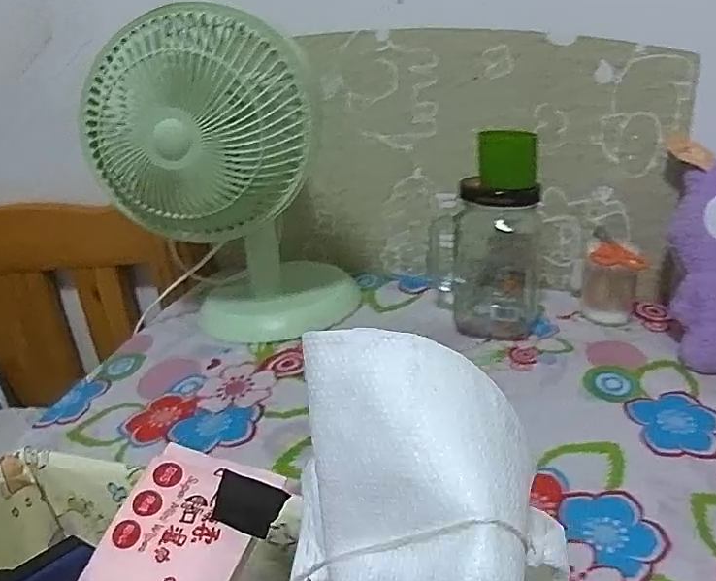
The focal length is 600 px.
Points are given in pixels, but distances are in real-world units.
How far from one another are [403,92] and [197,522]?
0.560 metres

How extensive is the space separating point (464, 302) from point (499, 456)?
442 mm

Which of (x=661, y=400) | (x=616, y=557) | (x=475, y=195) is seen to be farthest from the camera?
(x=475, y=195)

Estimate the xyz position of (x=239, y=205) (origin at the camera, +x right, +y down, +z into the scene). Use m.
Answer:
(-0.099, -0.075, 0.498)

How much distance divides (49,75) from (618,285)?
775 mm

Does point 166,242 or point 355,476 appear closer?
point 355,476

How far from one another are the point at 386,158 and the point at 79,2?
0.480m

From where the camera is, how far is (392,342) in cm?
11.1

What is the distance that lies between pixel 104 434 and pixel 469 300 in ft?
1.098

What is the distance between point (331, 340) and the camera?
0.115m

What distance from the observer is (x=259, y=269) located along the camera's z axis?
612 millimetres

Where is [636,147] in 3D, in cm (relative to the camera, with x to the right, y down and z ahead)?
(27.6, -16.2, 56.1)

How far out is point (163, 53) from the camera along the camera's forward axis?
0.437 m

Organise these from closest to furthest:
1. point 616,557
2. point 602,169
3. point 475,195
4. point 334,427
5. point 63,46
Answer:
point 334,427
point 616,557
point 475,195
point 602,169
point 63,46

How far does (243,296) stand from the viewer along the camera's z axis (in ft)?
2.047

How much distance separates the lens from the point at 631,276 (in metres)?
0.532

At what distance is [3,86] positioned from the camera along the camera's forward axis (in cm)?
76.5

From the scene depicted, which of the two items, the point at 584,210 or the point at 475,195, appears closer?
the point at 475,195

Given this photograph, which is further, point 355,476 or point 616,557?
point 616,557

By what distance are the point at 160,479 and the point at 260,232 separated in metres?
0.460

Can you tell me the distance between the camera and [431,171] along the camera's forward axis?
2.118 feet

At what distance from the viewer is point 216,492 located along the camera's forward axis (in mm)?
149

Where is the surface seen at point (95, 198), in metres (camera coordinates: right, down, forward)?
(-0.367, -0.149, 0.789)
